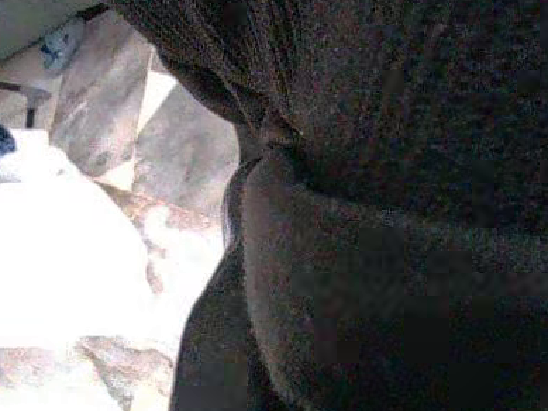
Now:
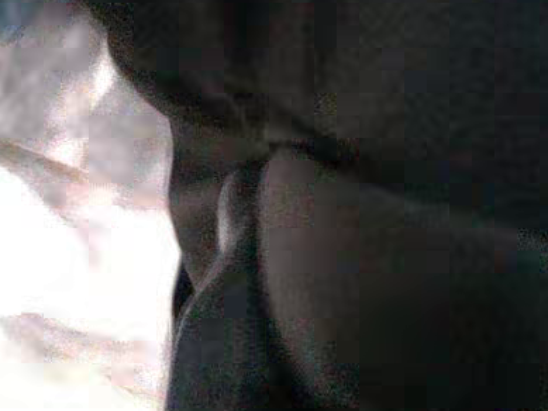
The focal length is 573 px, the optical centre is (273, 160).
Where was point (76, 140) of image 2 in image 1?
[126, 163]
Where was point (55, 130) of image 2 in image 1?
[105, 154]
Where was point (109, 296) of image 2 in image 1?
[166, 312]
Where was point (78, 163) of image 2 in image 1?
[128, 186]
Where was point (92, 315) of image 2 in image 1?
[151, 332]
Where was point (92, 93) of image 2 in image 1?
[138, 117]
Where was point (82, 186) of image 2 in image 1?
[135, 208]
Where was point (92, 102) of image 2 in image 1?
[139, 125]
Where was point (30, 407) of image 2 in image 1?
out of view
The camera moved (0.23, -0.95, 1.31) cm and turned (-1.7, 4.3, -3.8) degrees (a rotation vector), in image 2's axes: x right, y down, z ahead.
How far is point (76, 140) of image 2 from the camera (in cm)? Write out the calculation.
Match in image 1: (126, 163)
Lens distortion: small
Corrected for the turn = (126, 163) rotated by (1.7, -4.3, 3.8) degrees = (80, 134)
Disparity in y = 134 - 140 = -6 px, too small to triangulate
Estimated depth ≈ 102.8 cm
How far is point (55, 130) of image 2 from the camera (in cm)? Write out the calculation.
Match in image 1: (105, 154)
Lens distortion: small
Corrected for the turn = (105, 154) rotated by (1.7, -4.3, 3.8) degrees = (58, 124)
Disparity in y = 124 - 130 = -6 px, too small to triangulate
Estimated depth ≈ 106.3 cm
